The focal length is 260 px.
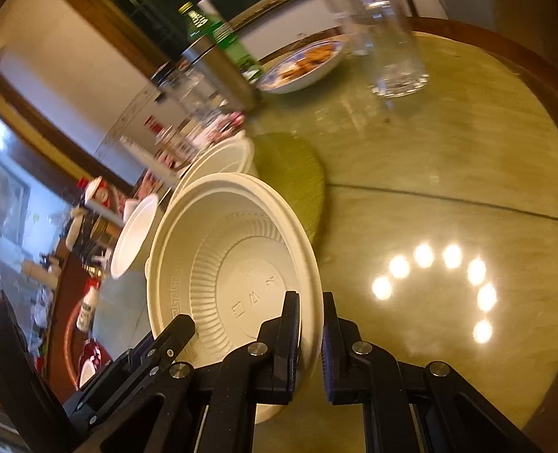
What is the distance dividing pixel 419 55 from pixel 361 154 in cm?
14.8

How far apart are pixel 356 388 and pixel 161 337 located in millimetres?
132

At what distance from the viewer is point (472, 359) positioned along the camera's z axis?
122 millimetres

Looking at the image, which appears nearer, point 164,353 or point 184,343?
point 164,353

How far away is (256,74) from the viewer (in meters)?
0.58

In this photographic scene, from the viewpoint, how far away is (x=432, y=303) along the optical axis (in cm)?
16.2

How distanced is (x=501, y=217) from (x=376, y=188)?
129 millimetres

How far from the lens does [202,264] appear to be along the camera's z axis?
18.9 cm

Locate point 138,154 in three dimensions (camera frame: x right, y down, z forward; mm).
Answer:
(-261, -132, 407)

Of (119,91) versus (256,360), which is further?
(119,91)

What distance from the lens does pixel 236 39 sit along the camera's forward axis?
55.6cm

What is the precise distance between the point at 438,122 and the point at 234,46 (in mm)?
578

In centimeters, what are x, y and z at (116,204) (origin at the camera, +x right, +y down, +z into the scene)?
(-40.4, -5.6, 53.7)

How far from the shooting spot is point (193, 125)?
2.479 feet

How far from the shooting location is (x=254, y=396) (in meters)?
0.07

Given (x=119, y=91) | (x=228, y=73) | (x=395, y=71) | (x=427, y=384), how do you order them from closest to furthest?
(x=427, y=384) < (x=395, y=71) < (x=228, y=73) < (x=119, y=91)

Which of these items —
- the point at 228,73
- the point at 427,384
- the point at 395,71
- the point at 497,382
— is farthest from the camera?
the point at 228,73

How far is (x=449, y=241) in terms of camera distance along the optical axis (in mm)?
176

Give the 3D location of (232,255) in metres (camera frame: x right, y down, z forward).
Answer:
(-0.034, 0.021, 0.183)

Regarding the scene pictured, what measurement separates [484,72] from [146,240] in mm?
546

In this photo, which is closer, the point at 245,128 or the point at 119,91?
the point at 245,128

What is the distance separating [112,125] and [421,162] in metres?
2.06

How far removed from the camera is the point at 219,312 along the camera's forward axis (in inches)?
7.25
